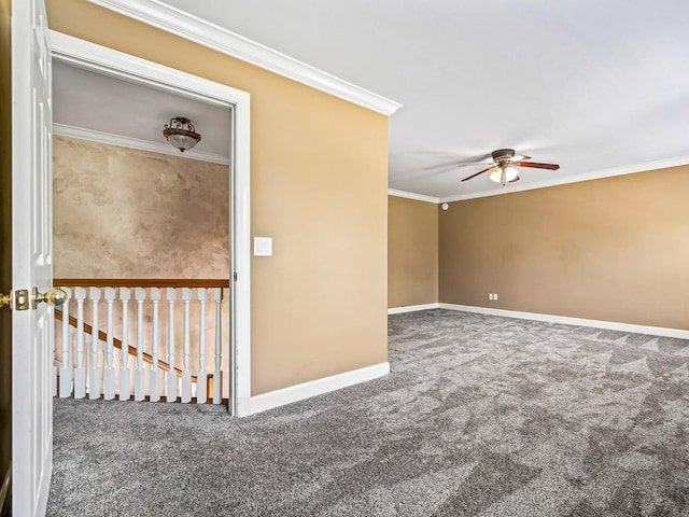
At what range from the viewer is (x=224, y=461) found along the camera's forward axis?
1791mm

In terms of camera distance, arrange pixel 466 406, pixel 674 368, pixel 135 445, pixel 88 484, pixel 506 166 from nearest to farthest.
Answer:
1. pixel 88 484
2. pixel 135 445
3. pixel 466 406
4. pixel 674 368
5. pixel 506 166

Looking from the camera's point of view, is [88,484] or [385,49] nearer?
[88,484]

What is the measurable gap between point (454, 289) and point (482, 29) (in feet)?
18.6

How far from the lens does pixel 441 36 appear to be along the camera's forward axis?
84.3 inches

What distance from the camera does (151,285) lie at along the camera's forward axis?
281 cm

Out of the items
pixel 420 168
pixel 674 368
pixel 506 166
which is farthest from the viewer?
pixel 420 168

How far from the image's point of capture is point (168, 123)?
3.41m

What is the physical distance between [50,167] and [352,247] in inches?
75.9

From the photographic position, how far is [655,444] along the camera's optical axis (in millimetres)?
1975

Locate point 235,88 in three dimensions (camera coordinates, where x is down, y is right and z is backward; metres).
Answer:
(-1.08, -0.70, -2.28)

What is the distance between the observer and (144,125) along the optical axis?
3465 mm

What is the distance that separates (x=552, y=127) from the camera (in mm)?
3611

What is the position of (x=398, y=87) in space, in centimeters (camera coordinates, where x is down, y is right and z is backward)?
(-134, 43, -281)

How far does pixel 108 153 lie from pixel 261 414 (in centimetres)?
322

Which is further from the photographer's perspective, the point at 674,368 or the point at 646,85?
the point at 674,368

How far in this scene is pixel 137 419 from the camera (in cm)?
226

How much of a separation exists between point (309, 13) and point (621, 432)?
299 cm

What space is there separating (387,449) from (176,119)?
3.23 metres

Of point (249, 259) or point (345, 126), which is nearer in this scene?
point (249, 259)

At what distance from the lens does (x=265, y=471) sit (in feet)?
5.61

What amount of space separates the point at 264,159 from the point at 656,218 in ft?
17.5

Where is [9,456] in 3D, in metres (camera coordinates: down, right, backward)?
(0.86, -1.45, -1.55)
